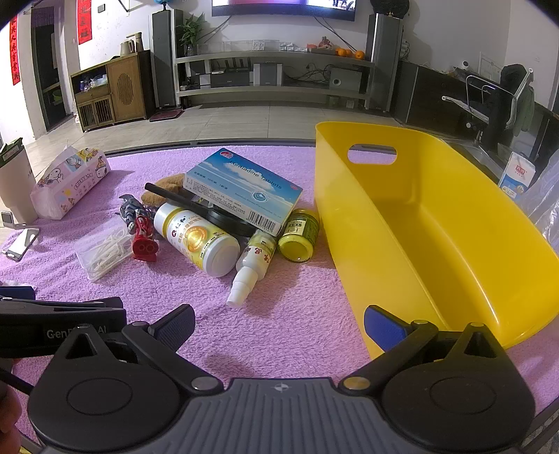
Question: depth from camera for the white spray bottle at (249, 265)
Answer: 9.5 inches.

Question: Estimate the true distance between pixel (226, 52) and the white spray bottle at (249, 265).
Answer: 87.5 inches.

Question: pixel (328, 339) vs the empty yellow bin at (453, 223), which is further away
Answer: The empty yellow bin at (453, 223).

Question: Which is farther from the spot the photo was taken from, pixel (380, 371) or pixel (279, 259)?
Answer: Pixel (279, 259).

Question: What's the camera depth reading for pixel (210, 117)?
Answer: 70.9 inches.

Question: How far does the camera sit from pixel (275, 187)?
Answer: 11.7 inches.

Question: What is the Euclidean distance between the empty yellow bin at (453, 223) and pixel (380, 371)?
Answer: 13.1 inches.

Question: How far would I have to move to get from pixel (462, 71) to pixel (279, 259) in a straight line?
Answer: 114.8 inches.

